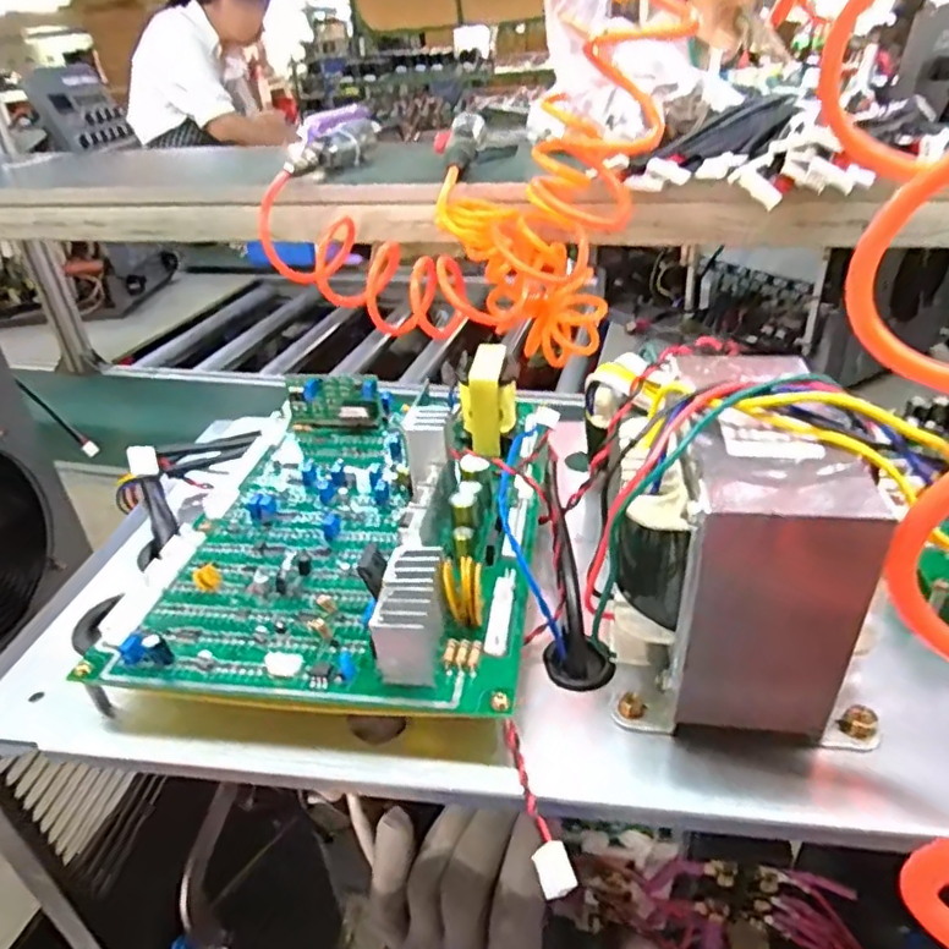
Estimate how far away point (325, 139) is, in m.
0.761
